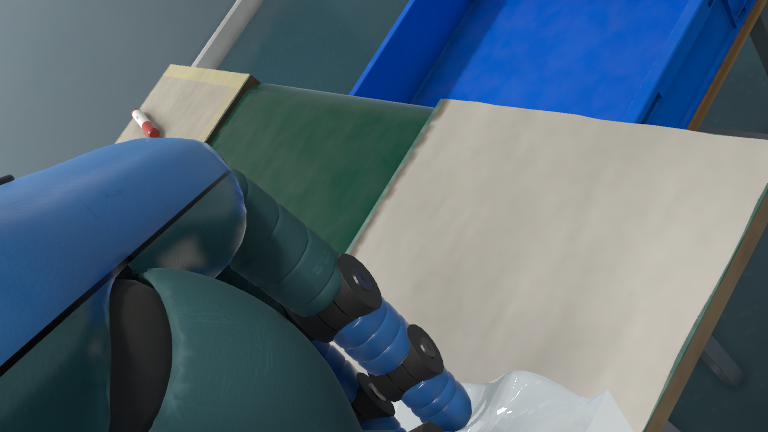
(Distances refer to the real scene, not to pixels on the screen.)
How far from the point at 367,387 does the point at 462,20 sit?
1.086 m

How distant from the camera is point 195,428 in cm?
8.2

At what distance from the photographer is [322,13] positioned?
2.721m

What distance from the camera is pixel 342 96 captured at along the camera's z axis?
30.17 inches

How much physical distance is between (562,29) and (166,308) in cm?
100.4

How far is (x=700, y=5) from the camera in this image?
0.720 m

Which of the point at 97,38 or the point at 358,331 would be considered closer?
the point at 358,331

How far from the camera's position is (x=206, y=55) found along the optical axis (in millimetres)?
3121

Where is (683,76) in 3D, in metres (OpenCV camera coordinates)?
(0.337, -0.157, 0.759)

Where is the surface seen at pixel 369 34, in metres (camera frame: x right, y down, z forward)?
(-0.051, -0.640, 2.379)

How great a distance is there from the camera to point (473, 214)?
51.2 cm

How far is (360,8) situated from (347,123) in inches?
76.42

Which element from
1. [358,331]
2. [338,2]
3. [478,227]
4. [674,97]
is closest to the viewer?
[358,331]

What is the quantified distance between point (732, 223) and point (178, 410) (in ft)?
1.217

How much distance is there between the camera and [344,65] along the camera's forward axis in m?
2.380

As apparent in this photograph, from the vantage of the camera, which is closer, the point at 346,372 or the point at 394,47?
the point at 346,372

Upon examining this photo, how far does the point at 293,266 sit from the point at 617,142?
0.366 meters

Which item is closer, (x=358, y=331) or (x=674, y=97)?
(x=358, y=331)

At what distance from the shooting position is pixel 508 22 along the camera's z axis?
1095mm

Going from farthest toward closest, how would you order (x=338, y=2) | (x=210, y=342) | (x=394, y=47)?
(x=338, y=2)
(x=394, y=47)
(x=210, y=342)

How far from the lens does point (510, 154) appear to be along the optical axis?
1.706ft

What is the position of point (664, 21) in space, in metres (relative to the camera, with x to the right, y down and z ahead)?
(0.366, -0.254, 0.880)

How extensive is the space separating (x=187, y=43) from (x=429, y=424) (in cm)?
317.4
